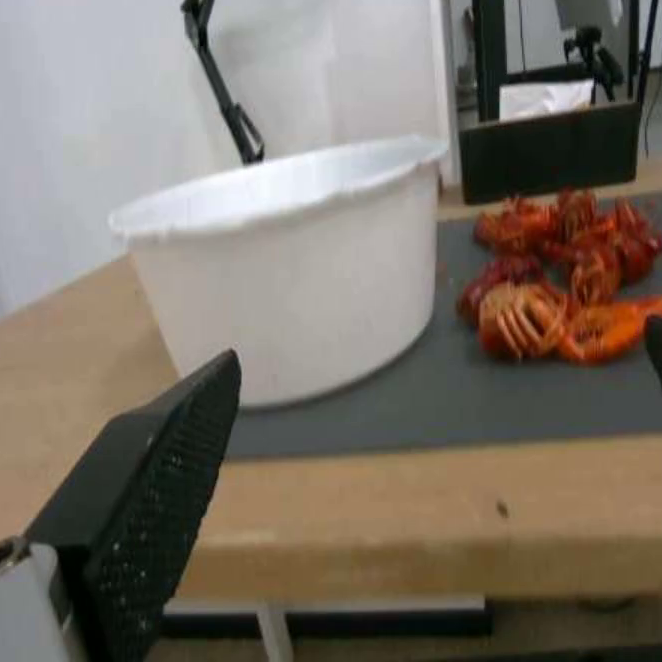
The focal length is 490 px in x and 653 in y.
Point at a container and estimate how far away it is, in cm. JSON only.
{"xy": [294, 263], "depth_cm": 25.9}
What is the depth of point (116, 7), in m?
0.774
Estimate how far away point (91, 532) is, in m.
0.070
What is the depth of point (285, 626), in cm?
111.1
